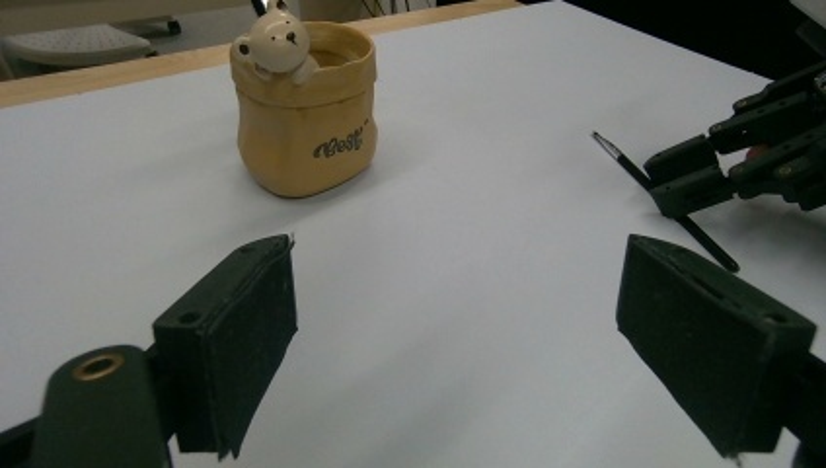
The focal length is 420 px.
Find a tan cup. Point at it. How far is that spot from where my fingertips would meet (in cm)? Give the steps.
Where the fingertips would meet: pixel (449, 261), depth: about 11.4 cm
Tan cup: pixel (308, 131), depth: about 22.7 cm
Forward = object depth - fingertip depth = 22.7 - 11.4 = 11.3 cm
Right of the fingertips: about -6.6 cm
Down from the fingertips: about -6.2 cm
Straight-line distance = sqrt(forward^2 + right^2 + down^2) = sqrt(11.3^2 + (-6.6)^2 + (-6.2)^2) = 14.5 cm
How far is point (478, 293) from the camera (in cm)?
21.7
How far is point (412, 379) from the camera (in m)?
0.181
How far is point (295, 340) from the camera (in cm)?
18.9
